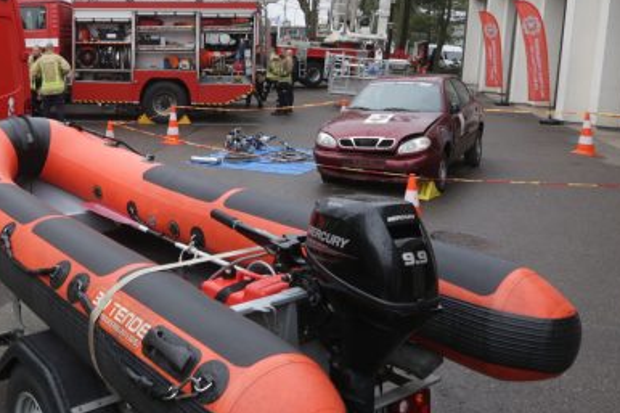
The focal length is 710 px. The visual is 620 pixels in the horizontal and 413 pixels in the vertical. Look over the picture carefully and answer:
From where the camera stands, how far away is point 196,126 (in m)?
15.4

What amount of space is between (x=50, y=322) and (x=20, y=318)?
2.69 ft

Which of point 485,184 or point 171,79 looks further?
point 171,79

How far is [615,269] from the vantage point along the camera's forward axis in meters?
6.88

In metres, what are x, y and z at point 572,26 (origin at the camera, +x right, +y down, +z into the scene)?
(5.87, -4.29, 18.03)

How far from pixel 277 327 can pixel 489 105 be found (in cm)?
2275

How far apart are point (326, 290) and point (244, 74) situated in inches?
544

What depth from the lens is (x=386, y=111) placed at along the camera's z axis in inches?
389

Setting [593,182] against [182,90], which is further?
[182,90]

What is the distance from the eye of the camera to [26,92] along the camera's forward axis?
640 centimetres

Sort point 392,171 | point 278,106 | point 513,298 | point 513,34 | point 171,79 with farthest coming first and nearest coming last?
point 513,34 > point 278,106 > point 171,79 > point 392,171 > point 513,298

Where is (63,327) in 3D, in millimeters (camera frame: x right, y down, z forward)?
(-968, 477, 2708)

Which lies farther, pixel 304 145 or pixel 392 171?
pixel 304 145

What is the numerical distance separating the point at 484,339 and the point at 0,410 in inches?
90.8

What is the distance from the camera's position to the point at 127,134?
13.7 meters

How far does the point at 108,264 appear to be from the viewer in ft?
8.76

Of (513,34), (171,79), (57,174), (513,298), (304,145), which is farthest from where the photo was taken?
(513,34)

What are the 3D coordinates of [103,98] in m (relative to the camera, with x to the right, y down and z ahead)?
(-4.71, -2.45, 15.50)

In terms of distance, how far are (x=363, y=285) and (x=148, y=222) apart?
1857 mm

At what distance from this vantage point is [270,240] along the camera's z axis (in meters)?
3.19

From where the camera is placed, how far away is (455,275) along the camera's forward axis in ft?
10.0

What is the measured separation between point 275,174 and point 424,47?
89.3 feet

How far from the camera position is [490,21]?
975 inches
